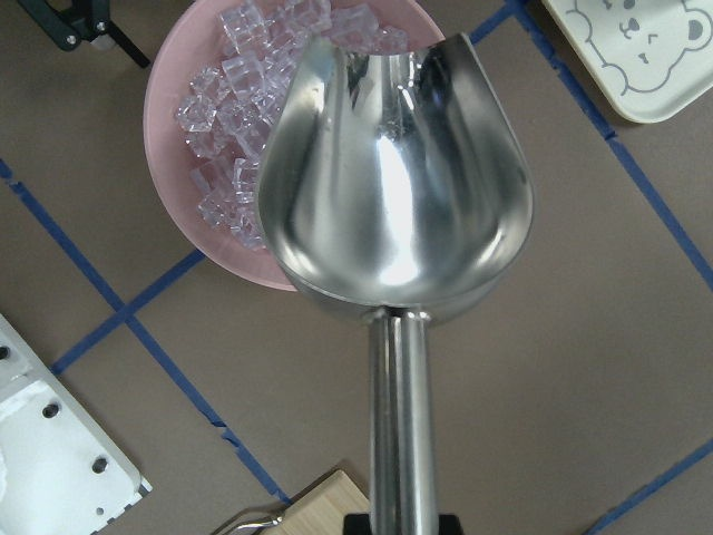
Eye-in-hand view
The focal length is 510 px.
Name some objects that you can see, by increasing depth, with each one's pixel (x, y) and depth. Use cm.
- metal utensil: [396, 192], 14.8 cm
- pink bowl: [195, 41], 31.6 cm
- clear plastic ice cube: [243, 25], 31.7 cm
- clear plastic ice cube: [211, 83], 32.4 cm
- clear plastic ice cube: [355, 28], 32.4 cm
- clear plastic ice cube: [389, 40], 32.6 cm
- clear plastic ice cube: [244, 74], 32.8 cm
- clear plastic ice cube: [197, 113], 33.0 cm
- clear plastic ice cube: [270, 101], 33.6 cm
- clear plastic ice cube: [234, 116], 33.9 cm
- clear plastic ice cube: [210, 210], 33.9 cm
- clear plastic ice cube: [203, 144], 34.5 cm
- clear plastic ice cube: [252, 140], 34.8 cm
- clear plastic ice cube: [244, 227], 34.9 cm
- clear plastic ice cube: [214, 175], 35.0 cm
- clear plastic ice cube: [245, 175], 35.5 cm
- white bear tray: [651, 59], 40.0 cm
- white bear tray: [60, 473], 41.9 cm
- wooden board: [323, 509], 42.5 cm

